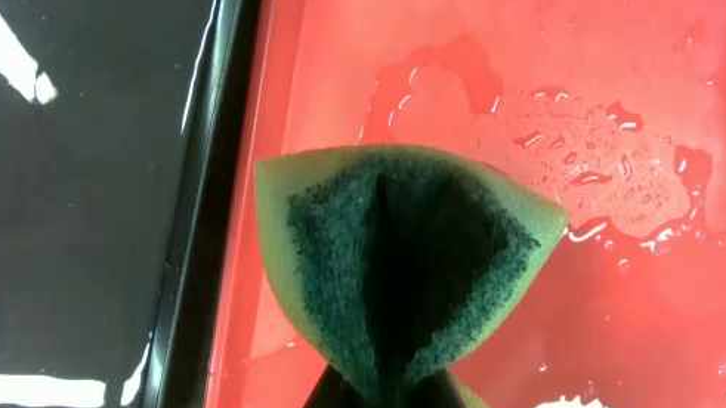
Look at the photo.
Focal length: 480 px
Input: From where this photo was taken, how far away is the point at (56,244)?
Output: 146 millimeters from the camera.
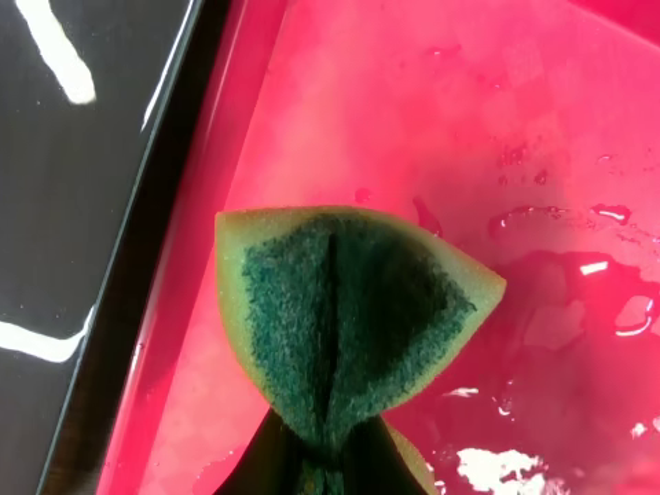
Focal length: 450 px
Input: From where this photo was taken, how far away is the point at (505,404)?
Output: 175 millimeters from the camera.
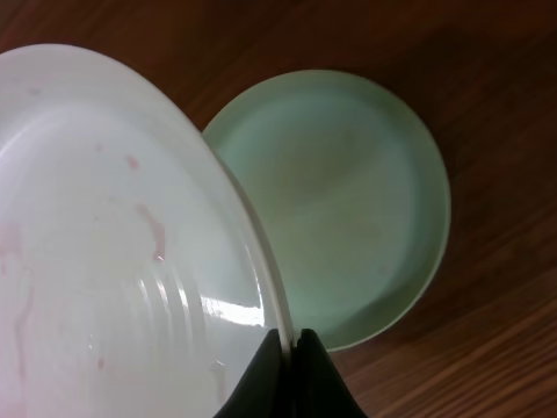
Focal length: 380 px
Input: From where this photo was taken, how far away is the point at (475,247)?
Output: 221 millimeters from the camera.
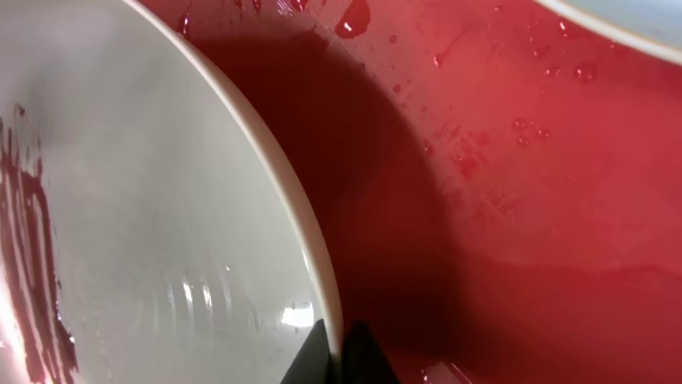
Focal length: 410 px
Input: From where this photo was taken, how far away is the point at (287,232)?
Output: 102 millimeters from the camera.
